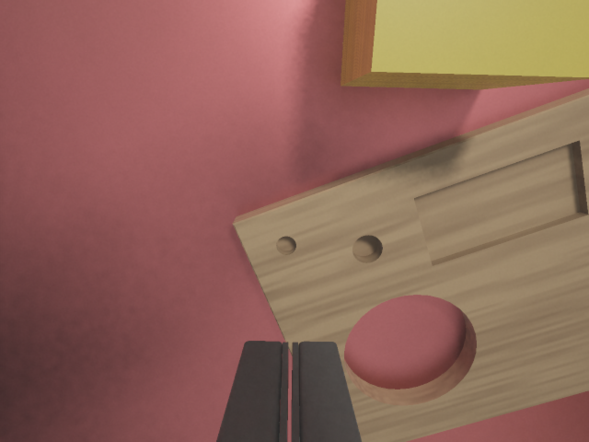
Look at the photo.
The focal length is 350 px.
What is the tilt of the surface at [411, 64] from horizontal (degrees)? ~0°
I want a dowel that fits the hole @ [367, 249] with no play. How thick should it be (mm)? ~10 mm
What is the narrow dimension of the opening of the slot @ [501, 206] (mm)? ~25 mm
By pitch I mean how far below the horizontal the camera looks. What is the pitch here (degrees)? ~72°
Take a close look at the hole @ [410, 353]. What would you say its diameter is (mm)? ~48 mm
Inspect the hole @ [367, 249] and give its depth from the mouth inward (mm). ~6 mm
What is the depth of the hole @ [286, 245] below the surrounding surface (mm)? ~4 mm
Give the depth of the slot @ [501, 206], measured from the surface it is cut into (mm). ~3 mm
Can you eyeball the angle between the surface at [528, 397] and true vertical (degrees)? ~90°
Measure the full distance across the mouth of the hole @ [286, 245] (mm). ~7 mm
